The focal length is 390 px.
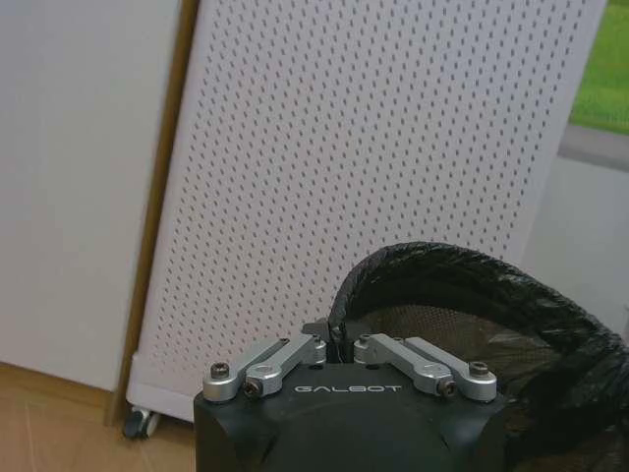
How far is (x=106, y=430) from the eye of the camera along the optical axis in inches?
26.52

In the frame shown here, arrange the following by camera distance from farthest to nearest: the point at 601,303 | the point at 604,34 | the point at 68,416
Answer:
the point at 601,303 → the point at 604,34 → the point at 68,416

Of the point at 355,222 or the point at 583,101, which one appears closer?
the point at 355,222

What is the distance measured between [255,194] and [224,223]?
2.71 inches

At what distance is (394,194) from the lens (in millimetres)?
587

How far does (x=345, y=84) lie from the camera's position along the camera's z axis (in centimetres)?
57.2

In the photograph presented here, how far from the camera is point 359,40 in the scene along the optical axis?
562 mm

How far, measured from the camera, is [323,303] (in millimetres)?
618

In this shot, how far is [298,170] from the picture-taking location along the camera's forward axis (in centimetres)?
59.5

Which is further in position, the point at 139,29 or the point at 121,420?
the point at 121,420

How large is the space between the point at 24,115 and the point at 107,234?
221 millimetres

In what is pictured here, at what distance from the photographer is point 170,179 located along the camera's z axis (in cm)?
62.0

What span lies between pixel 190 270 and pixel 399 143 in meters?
0.388

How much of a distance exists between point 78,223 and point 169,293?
0.183 metres

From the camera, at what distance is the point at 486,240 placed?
0.579m

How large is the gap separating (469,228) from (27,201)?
2.297 feet

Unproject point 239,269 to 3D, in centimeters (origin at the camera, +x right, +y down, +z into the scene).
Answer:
(-12.3, 4.6, 62.5)

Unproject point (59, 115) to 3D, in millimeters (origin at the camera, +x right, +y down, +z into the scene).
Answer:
(-397, -195, 596)

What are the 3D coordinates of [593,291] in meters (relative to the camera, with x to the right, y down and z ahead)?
(0.704, 0.128, 0.970)

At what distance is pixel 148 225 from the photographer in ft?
2.076

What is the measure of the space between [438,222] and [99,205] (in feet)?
1.749

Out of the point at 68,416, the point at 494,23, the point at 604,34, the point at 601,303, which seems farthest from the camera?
the point at 601,303
